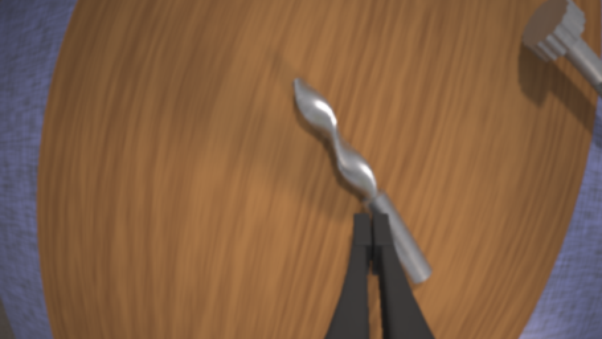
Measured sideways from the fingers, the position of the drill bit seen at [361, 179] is 0.4 cm left.
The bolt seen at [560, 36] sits 13.0 cm from the gripper's fingertips.
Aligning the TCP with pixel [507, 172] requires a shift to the right.
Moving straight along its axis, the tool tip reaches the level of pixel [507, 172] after 2.7 cm.
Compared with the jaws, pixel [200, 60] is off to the left.
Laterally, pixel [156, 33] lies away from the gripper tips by 10.8 cm left.
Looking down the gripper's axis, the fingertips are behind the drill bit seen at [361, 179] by 1.2 cm.
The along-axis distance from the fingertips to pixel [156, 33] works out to 4.9 cm.
